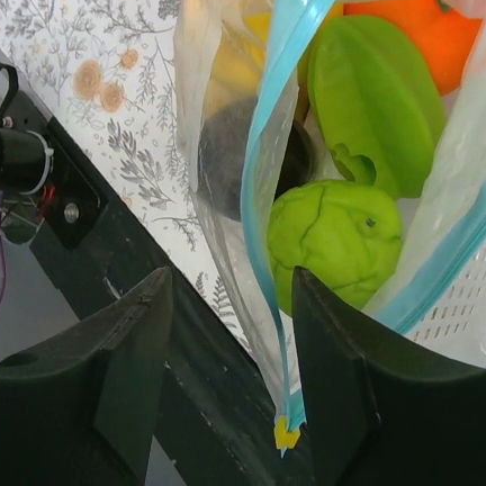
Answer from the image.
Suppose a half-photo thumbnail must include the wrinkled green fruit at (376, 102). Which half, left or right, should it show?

Right

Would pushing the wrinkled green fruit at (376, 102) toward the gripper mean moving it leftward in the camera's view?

Yes

